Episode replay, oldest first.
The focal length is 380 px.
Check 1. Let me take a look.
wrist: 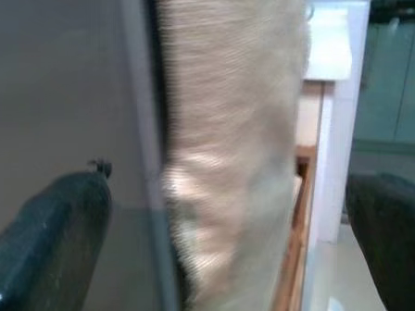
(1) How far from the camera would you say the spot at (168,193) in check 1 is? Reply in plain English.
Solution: The picture puts the spot at (168,193) in check 1 at a depth of 0.184 meters.
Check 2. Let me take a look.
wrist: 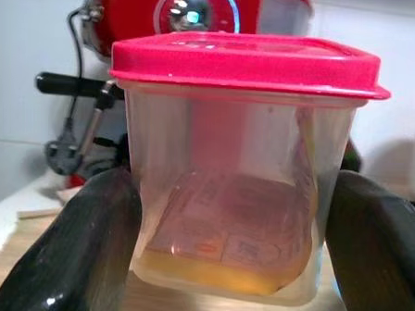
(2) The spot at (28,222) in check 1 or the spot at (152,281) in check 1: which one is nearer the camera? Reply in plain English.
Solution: Of the spot at (28,222) in check 1 and the spot at (152,281) in check 1, the camera is closer to the spot at (28,222) in check 1.
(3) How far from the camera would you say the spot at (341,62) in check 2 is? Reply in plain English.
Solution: From where the picture was taken, the spot at (341,62) in check 2 is about 0.072 meters away.
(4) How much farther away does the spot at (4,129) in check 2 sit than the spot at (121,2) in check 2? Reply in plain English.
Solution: The depth of the spot at (4,129) in check 2 exceeds that of the spot at (121,2) in check 2 by 0.188 meters.
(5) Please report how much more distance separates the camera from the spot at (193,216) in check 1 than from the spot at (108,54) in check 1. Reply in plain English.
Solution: With the spot at (108,54) in check 1 set to zero depth, the spot at (193,216) in check 1 sits at 0.035 meters.
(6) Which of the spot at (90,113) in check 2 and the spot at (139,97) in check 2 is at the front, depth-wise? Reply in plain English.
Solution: Of the spot at (90,113) in check 2 and the spot at (139,97) in check 2, nearest the camera position is the spot at (139,97) in check 2.
